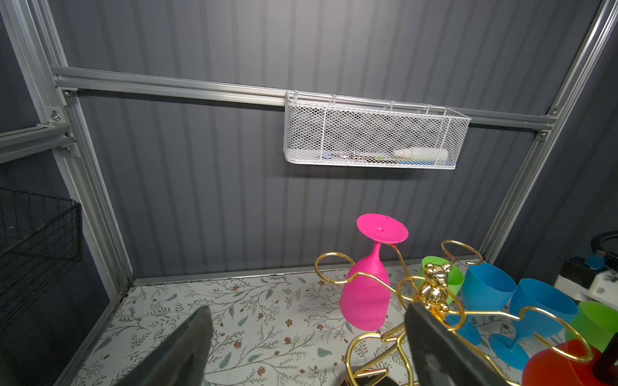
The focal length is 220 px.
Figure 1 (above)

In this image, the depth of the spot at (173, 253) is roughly 60.4 cm.
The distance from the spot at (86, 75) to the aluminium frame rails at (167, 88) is 13.3 cm.
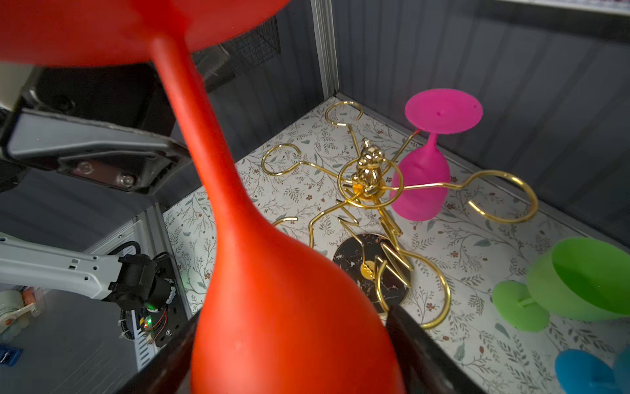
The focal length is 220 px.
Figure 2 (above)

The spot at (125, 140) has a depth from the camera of 9.8 cm.
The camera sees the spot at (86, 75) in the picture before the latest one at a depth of 39.7 cm.
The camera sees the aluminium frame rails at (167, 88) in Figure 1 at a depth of 43.1 cm.
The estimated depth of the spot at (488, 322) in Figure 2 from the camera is 37.5 cm.
